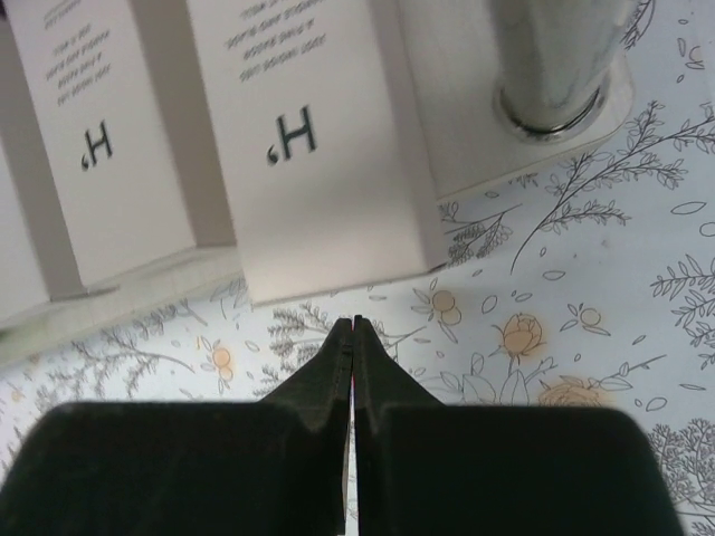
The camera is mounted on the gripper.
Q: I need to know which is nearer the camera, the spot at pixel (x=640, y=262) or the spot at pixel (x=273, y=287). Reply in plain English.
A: Comparing how far the spot at pixel (x=640, y=262) and the spot at pixel (x=273, y=287) are from the camera, the nearer is the spot at pixel (x=273, y=287).
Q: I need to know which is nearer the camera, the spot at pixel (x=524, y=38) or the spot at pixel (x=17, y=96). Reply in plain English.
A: Comparing how far the spot at pixel (x=524, y=38) and the spot at pixel (x=17, y=96) are from the camera, the nearer is the spot at pixel (x=524, y=38).
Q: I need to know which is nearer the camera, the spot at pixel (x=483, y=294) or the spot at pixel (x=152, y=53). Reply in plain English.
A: Comparing how far the spot at pixel (x=483, y=294) and the spot at pixel (x=152, y=53) are from the camera, the nearer is the spot at pixel (x=152, y=53).
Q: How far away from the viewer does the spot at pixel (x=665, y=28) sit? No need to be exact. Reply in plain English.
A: Relative to the camera, the spot at pixel (x=665, y=28) sits at a depth of 17 centimeters.
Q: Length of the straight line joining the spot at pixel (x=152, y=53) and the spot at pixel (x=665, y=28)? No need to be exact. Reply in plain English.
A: The distance from the spot at pixel (x=152, y=53) to the spot at pixel (x=665, y=28) is 19 centimeters.
